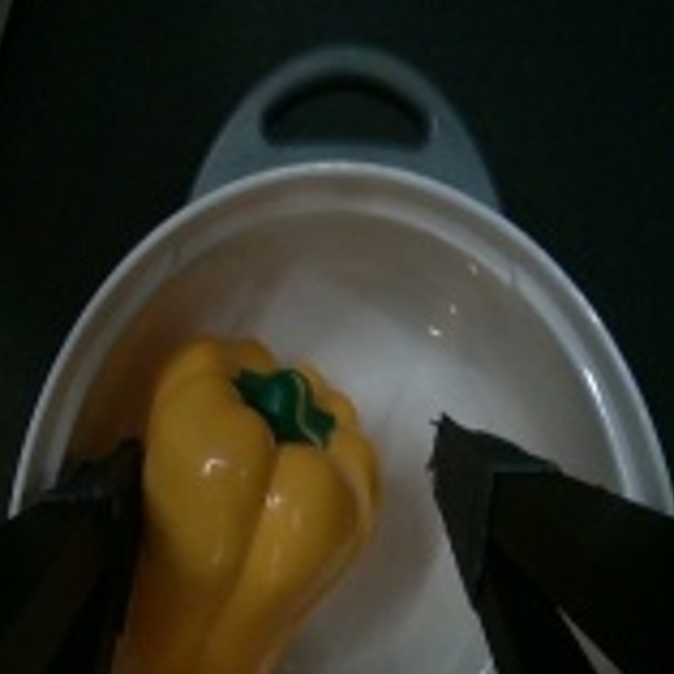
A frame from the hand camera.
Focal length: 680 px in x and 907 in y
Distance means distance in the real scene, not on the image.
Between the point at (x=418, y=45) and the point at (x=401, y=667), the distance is 10.9 centimetres.
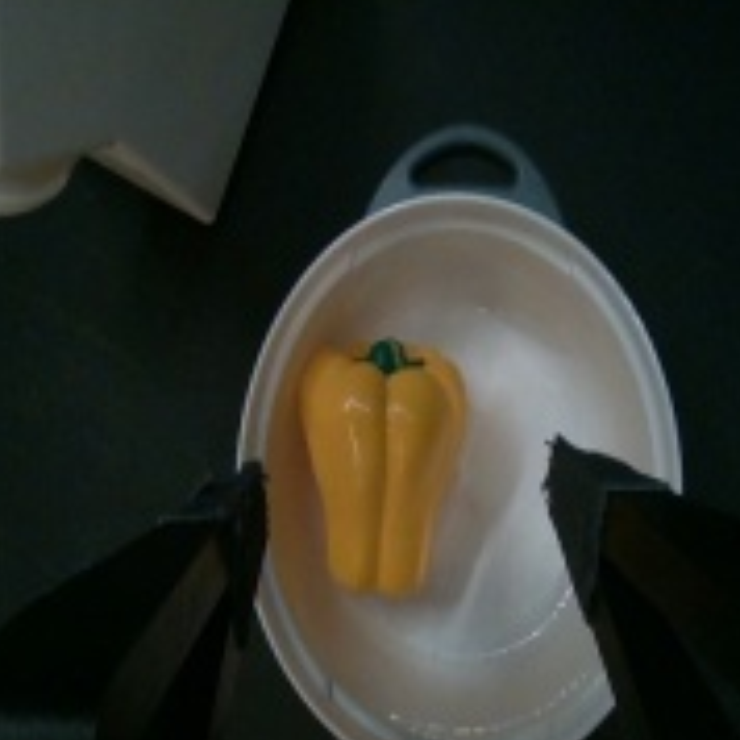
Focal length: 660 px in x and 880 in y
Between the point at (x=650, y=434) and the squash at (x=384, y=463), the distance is 7.0 centimetres.
